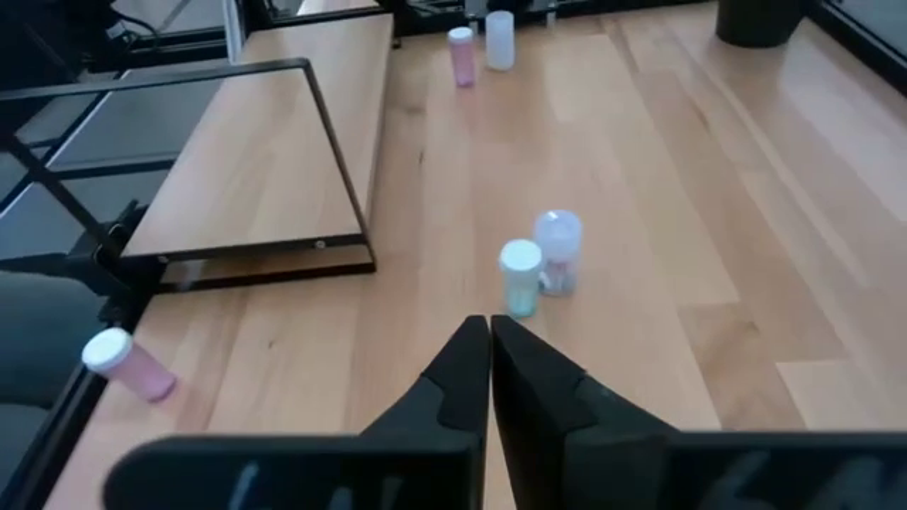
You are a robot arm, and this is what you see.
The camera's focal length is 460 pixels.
| gripper opening for the pink bottle located at (115,356) (meters) | 0.025 |
| length of the pink bottle located at (115,356) (meters) | 0.064 |
